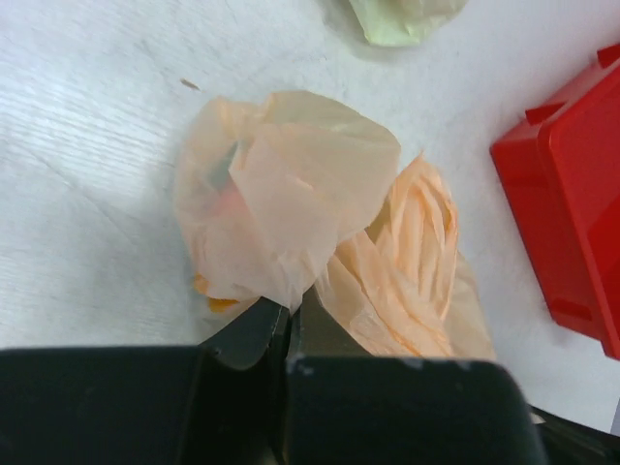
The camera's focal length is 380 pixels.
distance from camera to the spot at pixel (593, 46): 0.459 m
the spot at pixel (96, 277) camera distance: 0.261 m
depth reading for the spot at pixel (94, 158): 0.253 m
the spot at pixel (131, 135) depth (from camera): 0.261 m
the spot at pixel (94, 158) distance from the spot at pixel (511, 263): 0.432 m
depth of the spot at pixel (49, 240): 0.247 m
